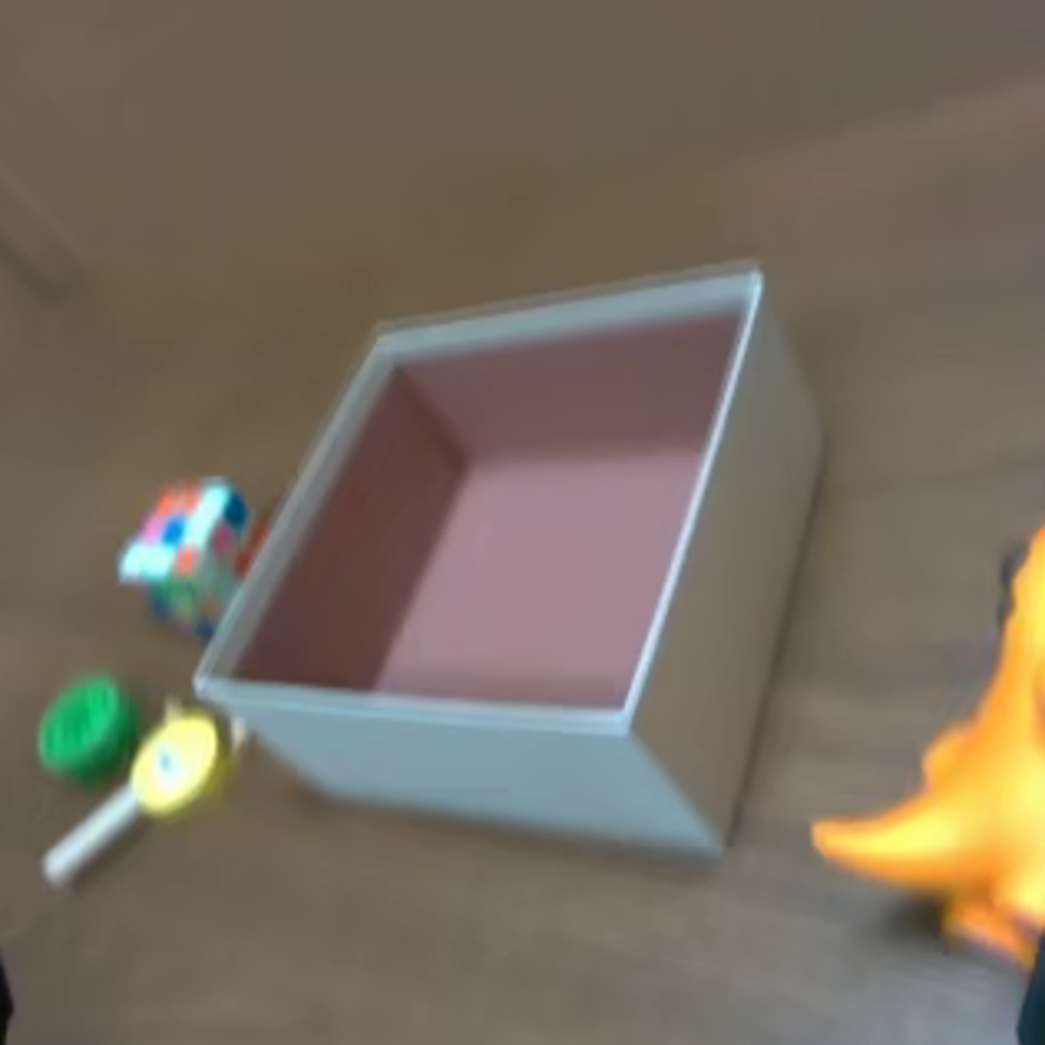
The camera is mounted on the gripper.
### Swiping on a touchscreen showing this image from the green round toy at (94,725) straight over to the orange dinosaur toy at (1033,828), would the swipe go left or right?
right

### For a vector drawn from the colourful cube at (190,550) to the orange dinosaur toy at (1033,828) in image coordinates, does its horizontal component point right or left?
right

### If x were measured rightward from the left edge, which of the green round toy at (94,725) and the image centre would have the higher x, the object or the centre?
the centre

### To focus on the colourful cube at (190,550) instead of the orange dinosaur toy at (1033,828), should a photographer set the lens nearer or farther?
farther

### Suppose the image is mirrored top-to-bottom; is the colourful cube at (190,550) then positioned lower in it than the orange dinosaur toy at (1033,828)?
yes

